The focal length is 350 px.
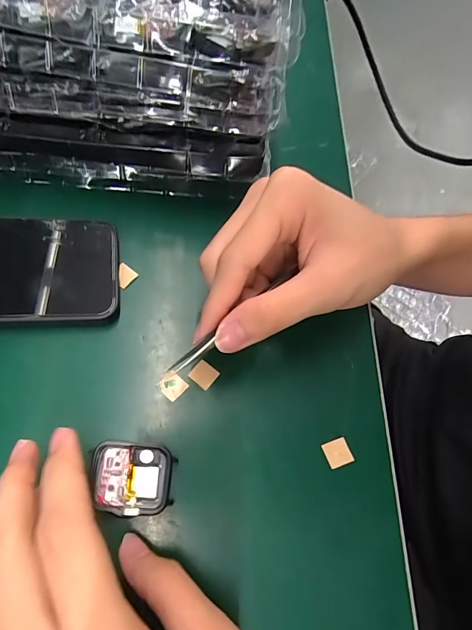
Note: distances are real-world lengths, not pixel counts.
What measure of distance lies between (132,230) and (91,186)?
42mm

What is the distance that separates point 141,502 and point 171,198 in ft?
0.72

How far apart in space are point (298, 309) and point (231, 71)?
14.1 centimetres

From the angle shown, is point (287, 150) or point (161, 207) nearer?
point (161, 207)

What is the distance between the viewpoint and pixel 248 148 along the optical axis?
261mm

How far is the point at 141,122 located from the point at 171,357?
0.15m

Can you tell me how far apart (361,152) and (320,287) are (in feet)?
4.39

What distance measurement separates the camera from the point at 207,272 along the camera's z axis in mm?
207

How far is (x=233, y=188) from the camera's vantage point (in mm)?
290

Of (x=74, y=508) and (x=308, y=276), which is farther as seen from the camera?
(x=308, y=276)

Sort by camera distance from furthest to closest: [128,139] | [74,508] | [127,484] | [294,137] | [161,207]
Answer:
[294,137], [161,207], [128,139], [127,484], [74,508]

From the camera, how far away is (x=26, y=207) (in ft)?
0.92

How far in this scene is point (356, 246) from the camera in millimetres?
204

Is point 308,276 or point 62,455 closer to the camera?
point 62,455

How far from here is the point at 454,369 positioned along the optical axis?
0.42 metres

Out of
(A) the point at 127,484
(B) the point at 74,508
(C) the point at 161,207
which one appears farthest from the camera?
(C) the point at 161,207

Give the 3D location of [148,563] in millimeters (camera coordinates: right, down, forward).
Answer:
(-40, 113, 140)

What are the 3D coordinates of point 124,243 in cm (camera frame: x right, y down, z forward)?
(-9.3, -5.5, 29.7)

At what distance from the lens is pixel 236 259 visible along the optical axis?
192mm

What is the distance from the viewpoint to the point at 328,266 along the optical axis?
19.2 cm

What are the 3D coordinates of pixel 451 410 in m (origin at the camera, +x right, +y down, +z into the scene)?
(0.221, 0.105, 0.376)

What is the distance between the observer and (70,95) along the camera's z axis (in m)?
0.24

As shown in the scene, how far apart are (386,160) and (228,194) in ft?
3.97
